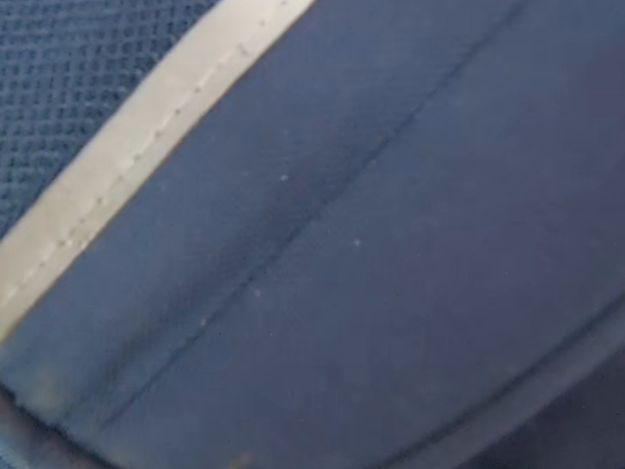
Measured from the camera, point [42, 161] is 7.7cm away.
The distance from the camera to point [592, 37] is 7.5cm.
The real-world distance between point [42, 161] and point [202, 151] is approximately 2.3cm.
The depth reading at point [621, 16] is 7.5cm.
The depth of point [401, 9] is 7.6cm.
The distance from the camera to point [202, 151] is 7.7cm.
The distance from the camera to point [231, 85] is 7.7cm.
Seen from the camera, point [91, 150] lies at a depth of 7.7cm.
